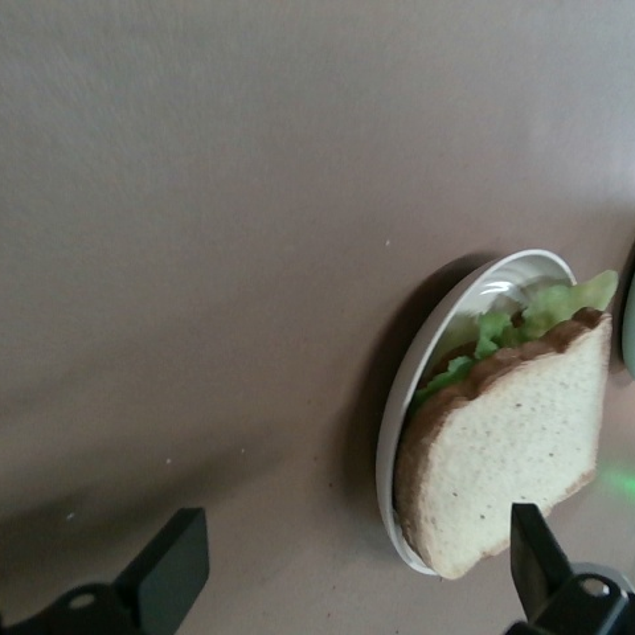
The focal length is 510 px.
Question: Would the gripper have to move left or right to meet the bottom bread slice at (x=506, y=437)?
Answer: Right.

Question: Ignoring left-right and up-down, how far ahead of the fingers along the tool axis is the bottom bread slice at (x=506, y=437) (metres)?
Answer: Roughly 0.091 m.

